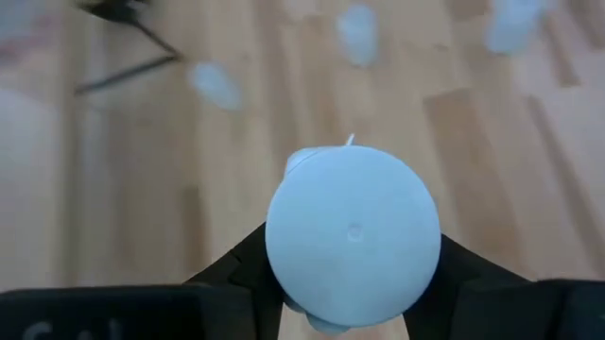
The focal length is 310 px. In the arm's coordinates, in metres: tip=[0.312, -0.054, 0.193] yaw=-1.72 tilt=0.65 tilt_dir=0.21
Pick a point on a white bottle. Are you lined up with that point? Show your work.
White bottle: pixel (352, 237)
Going straight down, the gripper lands at: (333, 226)
Gap right in the picture ≈ 0.011 m
Gap up in the picture ≈ -0.006 m
Picture right, in the arm's axes = (cos(yaw), sin(yaw)) = (cos(-1.72), sin(-1.72)) = (-0.149, -0.989)
Picture up, in the arm's axes = (-sin(yaw), cos(yaw)) = (0.989, -0.149)
Move = gap right * picture right + gap up * picture up = 0.011 * (-0.149, -0.989) + (-0.006) * (0.989, -0.149) = (-0.008, -0.010) m
Goal = tip + move = (0.312, -0.054) + (-0.008, -0.010) = (0.304, -0.064) m
Distance to move = sqrt((-0.008)^2 + (-0.010)^2) = 0.013 m
Lined up (within 0.02 m)? 0.013 < 0.02, so yes
